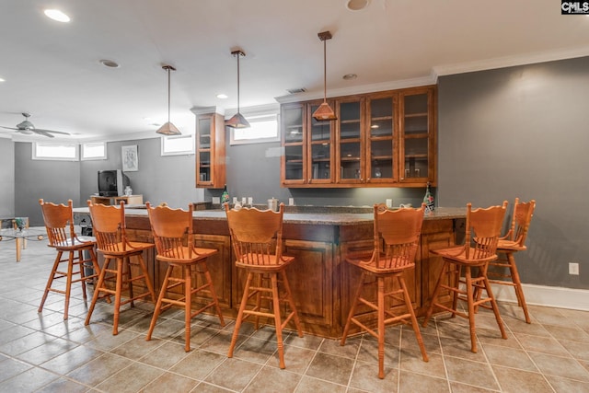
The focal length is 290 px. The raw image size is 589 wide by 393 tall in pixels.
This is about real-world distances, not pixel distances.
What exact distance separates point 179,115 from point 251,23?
141 inches

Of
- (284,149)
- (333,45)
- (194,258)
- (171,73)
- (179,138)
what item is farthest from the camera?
(179,138)

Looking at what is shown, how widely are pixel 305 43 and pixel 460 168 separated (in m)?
2.21

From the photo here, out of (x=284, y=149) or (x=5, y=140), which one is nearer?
(x=284, y=149)

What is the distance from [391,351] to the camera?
2107 millimetres

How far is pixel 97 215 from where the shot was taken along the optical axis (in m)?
2.46

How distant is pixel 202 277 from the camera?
270cm

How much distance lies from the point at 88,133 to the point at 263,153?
17.6 feet

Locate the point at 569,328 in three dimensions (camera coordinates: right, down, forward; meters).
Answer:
(2.38, 1.14, 2.47)

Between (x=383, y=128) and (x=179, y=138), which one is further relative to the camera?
(x=179, y=138)

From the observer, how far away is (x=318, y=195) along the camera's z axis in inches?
174

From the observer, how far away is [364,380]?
1.78 m

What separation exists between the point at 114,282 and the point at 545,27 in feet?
16.3

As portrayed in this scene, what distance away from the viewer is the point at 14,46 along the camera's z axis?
9.21ft

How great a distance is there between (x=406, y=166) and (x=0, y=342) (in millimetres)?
4306

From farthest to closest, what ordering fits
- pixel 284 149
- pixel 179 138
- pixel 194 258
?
pixel 179 138 > pixel 284 149 > pixel 194 258

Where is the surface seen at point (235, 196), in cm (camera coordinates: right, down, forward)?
(-104, 0, 500)

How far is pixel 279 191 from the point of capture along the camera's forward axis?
15.5 ft

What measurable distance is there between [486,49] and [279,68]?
7.15ft

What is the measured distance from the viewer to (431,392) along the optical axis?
1.67 metres

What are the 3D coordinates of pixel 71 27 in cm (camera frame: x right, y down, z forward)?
(-194, -147, 248)

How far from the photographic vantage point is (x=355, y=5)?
2.22 meters
